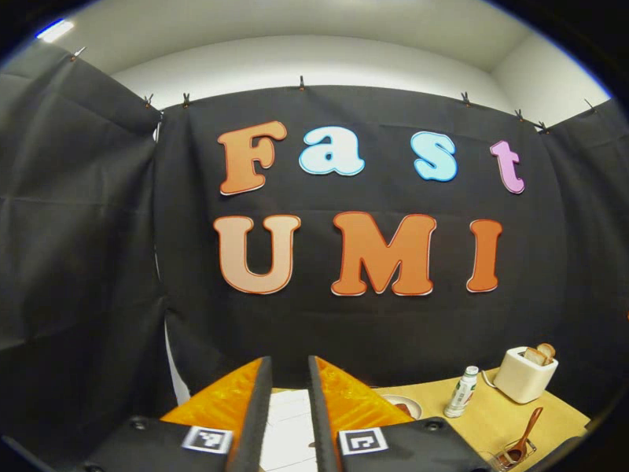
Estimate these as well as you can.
Weighing the point at (288, 82) against the point at (406, 296) for camera distance, the nearer is the point at (406, 296).
Weighing the point at (443, 187) against the point at (108, 236) for camera distance, the nearer is the point at (108, 236).
Weighing the point at (91, 319) against the point at (485, 182) for camera distance, the nearer is the point at (91, 319).
distance from the point at (108, 236) to the point at (406, 296) is roughly 109.2 cm
The photo places the point at (316, 285) at a depth of 85.2 cm.
